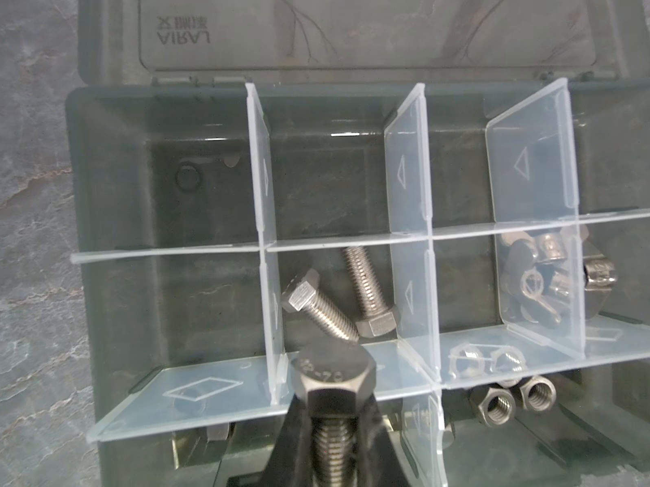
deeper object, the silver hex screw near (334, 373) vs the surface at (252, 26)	the surface at (252, 26)
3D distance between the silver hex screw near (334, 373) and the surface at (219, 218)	11.5 cm
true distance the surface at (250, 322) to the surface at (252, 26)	15.9 cm
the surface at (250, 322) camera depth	16.3 cm
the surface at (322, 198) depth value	16.1 cm
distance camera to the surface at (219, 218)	15.8 cm
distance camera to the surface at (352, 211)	16.3 cm
